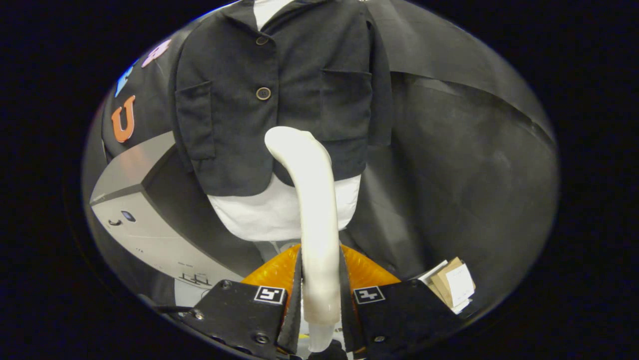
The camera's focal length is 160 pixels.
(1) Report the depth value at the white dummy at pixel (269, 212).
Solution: 12 inches
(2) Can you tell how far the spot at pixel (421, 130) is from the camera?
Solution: 17 inches
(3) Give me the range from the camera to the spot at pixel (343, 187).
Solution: 13 inches
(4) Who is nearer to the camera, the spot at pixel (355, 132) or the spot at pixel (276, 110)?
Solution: the spot at pixel (276, 110)
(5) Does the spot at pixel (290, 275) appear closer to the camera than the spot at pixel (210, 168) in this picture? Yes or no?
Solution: yes
